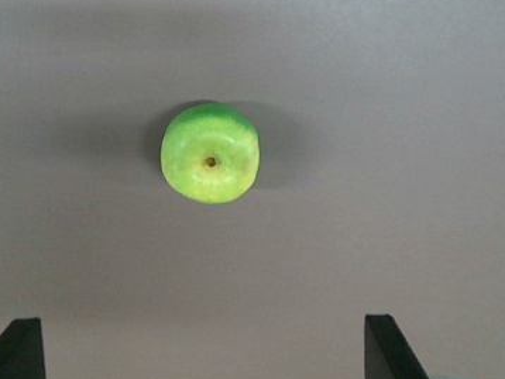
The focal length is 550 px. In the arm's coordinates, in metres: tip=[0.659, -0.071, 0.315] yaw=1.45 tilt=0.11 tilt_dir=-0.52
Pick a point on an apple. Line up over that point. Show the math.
Apple: pixel (210, 143)
Going straight down, the gripper lands at: (237, 132)
Gap right in the picture ≈ -0.020 m
Gap up in the picture ≈ -0.007 m
Picture right, in the arm's axes = (cos(yaw), sin(yaw)) = (cos(1.45), sin(1.45)) = (0.121, 0.993)
Picture up, in the arm's axes = (-sin(yaw), cos(yaw)) = (-0.993, 0.121)
Move = gap right × picture right + gap up × picture up = -0.020 × (0.121, 0.993) + (-0.007) × (-0.993, 0.121) = (0.005, -0.021) m
Target = tip + move = (0.659, -0.071) + (0.005, -0.021) = (0.664, -0.092) m
Length of the move = √(0.005² + (-0.021)²) = 0.022 m
Already lined up (within 0.02 m)? 0.022 ≥ 0.02, so no
